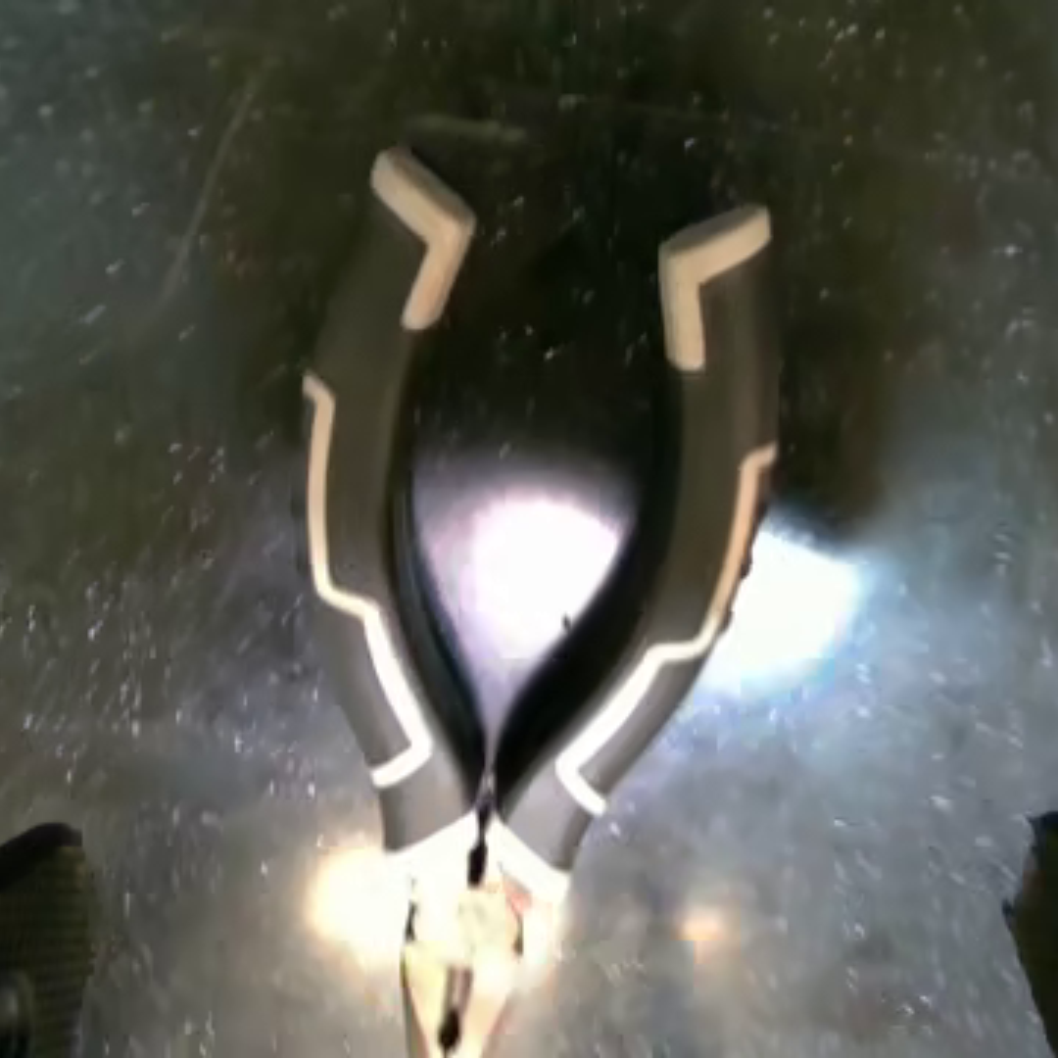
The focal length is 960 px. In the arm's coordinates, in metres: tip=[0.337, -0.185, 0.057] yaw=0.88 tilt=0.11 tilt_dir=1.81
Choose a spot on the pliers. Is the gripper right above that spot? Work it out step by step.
Pliers: at (483, 818)
Where the gripper would land: (533, 661)
Gap right in the image: about -0.007 m
Gap up in the image: about -0.021 m
Image right, in the arm's axes = (cos(yaw), sin(yaw)) = (cos(0.88), sin(0.88)) = (0.637, 0.771)
Image up, in the arm's axes = (-sin(yaw), cos(yaw)) = (-0.771, 0.637)
Move = gap right * image right + gap up * image up = -0.007 * (0.637, 0.771) + (-0.021) * (-0.771, 0.637) = (0.012, -0.019) m
Goal = tip + move = (0.337, -0.185) + (0.012, -0.019) = (0.349, -0.204) m
Length of the move = sqrt(0.012^2 + (-0.019)^2) = 0.022 m
Lined up (within 0.02 m)? 0.022 >= 0.02, so no
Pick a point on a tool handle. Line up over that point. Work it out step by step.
Tool handle: at (712, 263)
Where the gripper would land: (533, 661)
Gap right in the image: about 0.020 m
Gap up in the image: about 0.058 m
Image right, in the arm's axes = (cos(yaw), sin(yaw)) = (cos(0.88), sin(0.88)) = (0.637, 0.771)
Image up, in the arm's axes = (-sin(yaw), cos(yaw)) = (-0.771, 0.637)
Move = gap right * image right + gap up * image up = 0.020 * (0.637, 0.771) + 0.058 * (-0.771, 0.637) = (-0.032, 0.052) m
Goal = tip + move = (0.337, -0.185) + (-0.032, 0.052) = (0.305, -0.133) m
Length of the move = sqrt((-0.032)^2 + 0.052^2) = 0.061 m
Lined up already (within 0.02 m)? 0.061 >= 0.02, so no
